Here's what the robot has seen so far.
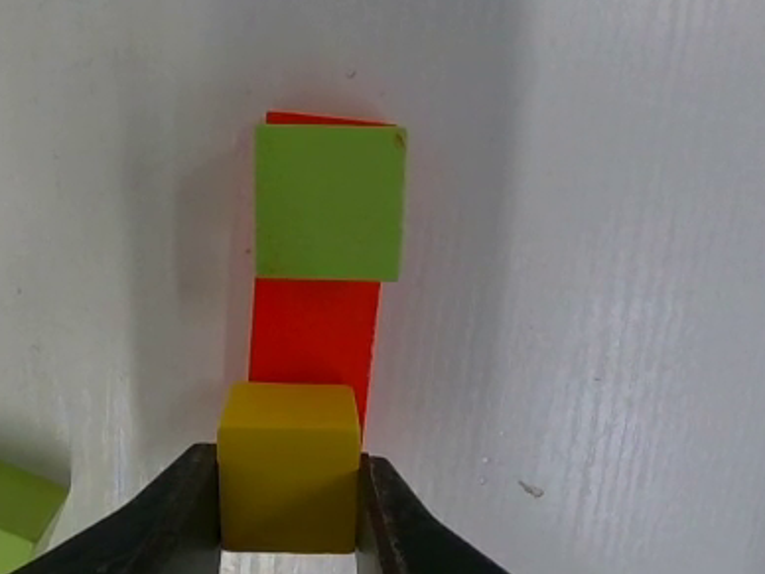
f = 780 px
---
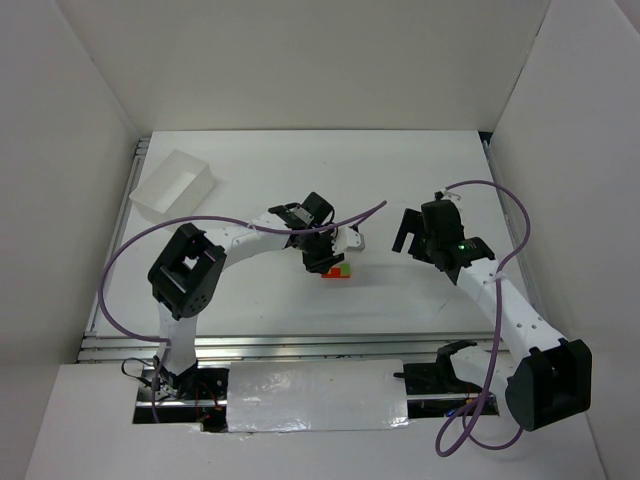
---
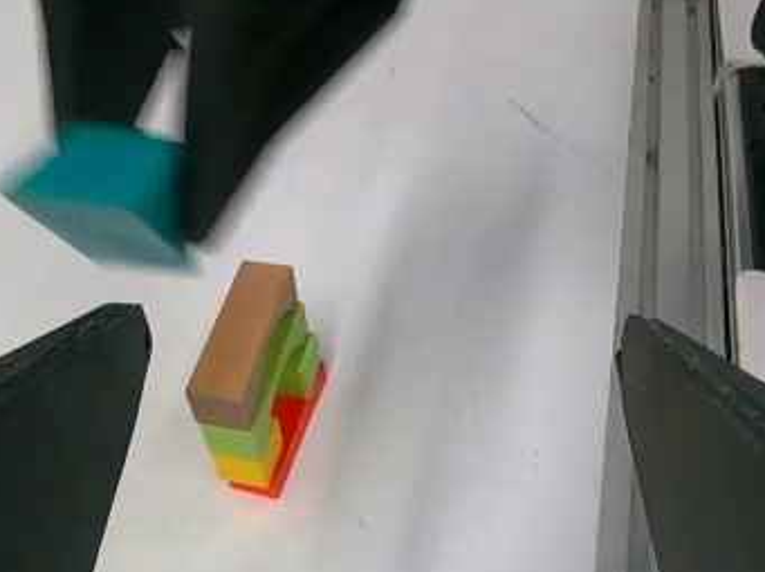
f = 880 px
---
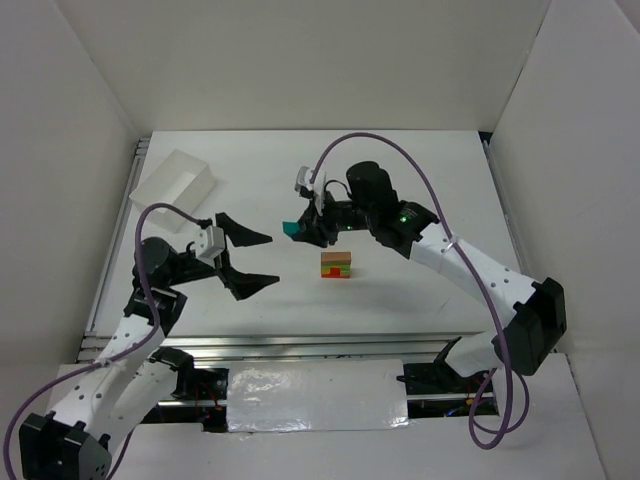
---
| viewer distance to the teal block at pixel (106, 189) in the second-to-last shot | 0.18 metres |
